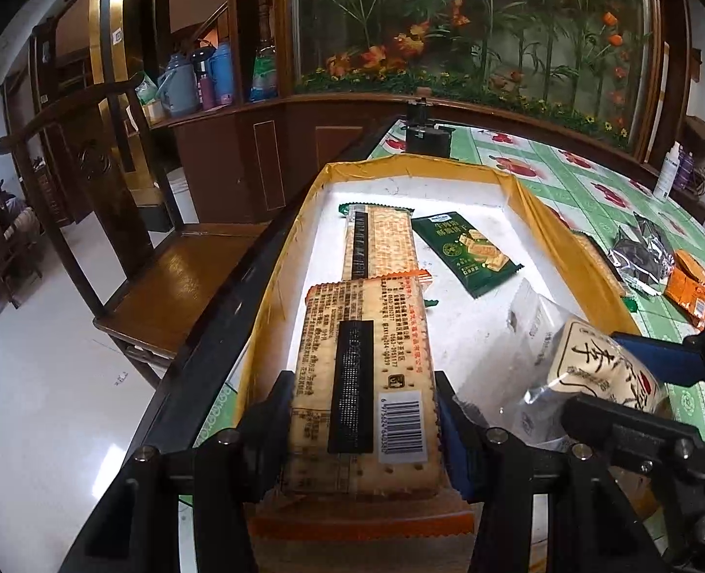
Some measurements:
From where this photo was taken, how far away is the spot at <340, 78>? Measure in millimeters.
1140 millimeters
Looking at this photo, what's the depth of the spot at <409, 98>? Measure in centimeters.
109.2 centimeters
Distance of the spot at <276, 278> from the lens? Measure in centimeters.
14.1 centimeters
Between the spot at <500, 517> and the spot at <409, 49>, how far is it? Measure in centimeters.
145.2 centimeters
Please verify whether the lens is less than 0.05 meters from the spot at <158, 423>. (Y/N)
N
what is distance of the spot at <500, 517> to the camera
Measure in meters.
0.044 meters
